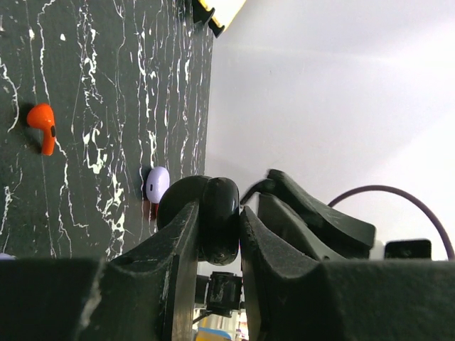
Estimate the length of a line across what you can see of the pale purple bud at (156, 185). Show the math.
True span: about 4.9 cm
Edges: (151, 202), (163, 167)
Apparent span = sqrt((163 - 151)^2 + (202 - 167)^2) = 37 px
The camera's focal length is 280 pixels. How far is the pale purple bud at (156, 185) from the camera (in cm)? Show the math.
Distance from the camera = focal length * true span / apparent span = 280 * 4.9 / 37 = 37.1 cm
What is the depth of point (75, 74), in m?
0.20
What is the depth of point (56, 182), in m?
0.19
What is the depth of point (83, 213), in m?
0.23
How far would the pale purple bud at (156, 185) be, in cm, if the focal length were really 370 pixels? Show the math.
Distance from the camera = focal length * true span / apparent span = 370 * 4.9 / 37 = 49.0 cm
